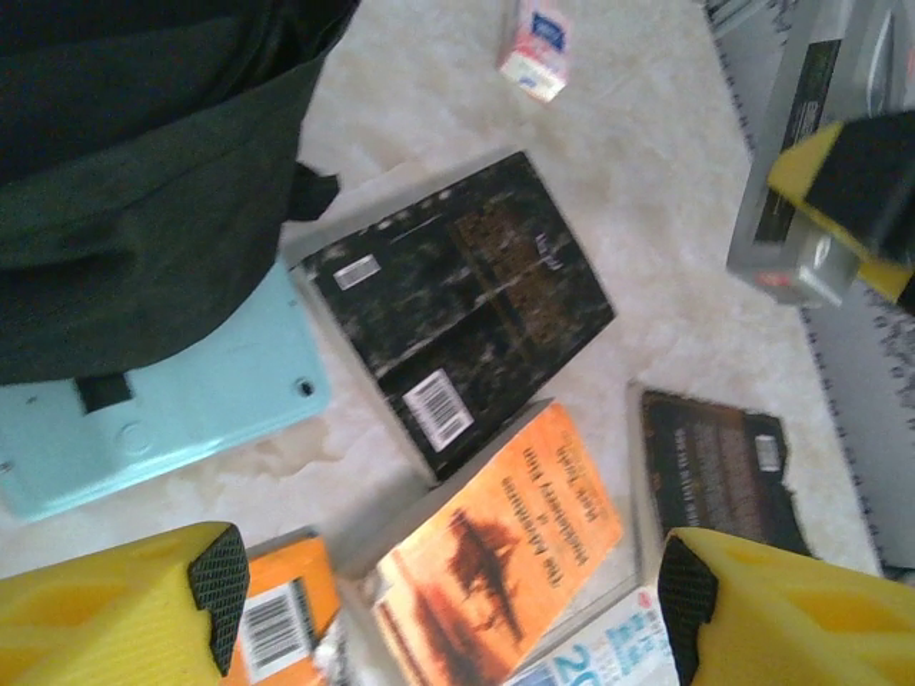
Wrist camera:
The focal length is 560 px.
Operator: Does hugging the right side of the frame give less or more clearance from the light blue tablet-like case at (252, 379) than hugging the left side?
Robot: more
Operator: Between the black bag at (150, 115) and the image centre, which has the smaller pixel x-coordinate, the object or the centre?
Robot: the object
Operator: If this photo were cut into a left photo and a right photo, which one, left or right, would the light blue tablet-like case at (252, 379) mostly fit into?
Robot: left
